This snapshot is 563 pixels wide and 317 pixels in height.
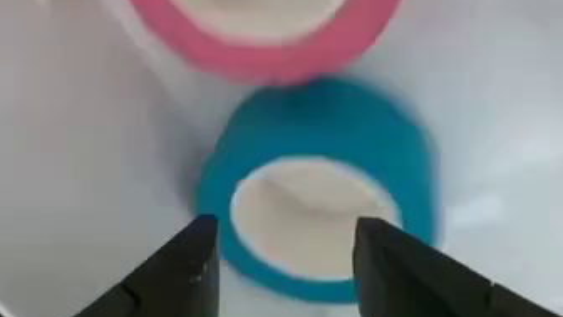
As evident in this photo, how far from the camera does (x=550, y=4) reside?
0.132 m

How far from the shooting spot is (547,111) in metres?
0.148

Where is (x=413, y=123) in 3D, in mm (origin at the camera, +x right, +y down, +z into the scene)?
(36, -10, 156)

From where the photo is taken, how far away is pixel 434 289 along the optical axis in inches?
2.98

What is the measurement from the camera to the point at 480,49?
141 mm

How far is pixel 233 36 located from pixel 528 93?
3.07 inches

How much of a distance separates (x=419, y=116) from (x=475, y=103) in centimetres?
1.5

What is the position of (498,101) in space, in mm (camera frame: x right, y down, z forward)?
(57, -15, 149)

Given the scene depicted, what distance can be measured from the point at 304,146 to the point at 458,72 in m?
0.045

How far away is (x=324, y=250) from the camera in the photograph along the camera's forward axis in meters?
0.167

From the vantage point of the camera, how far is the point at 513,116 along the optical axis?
15.1 centimetres

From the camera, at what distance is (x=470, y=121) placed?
0.506 ft

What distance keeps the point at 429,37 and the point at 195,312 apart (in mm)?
98

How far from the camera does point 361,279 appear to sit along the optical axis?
4.00 inches

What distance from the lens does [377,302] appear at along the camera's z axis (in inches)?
3.69

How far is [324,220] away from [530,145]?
0.200ft

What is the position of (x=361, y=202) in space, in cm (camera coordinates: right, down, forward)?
(2.2, 1.2, 15.5)
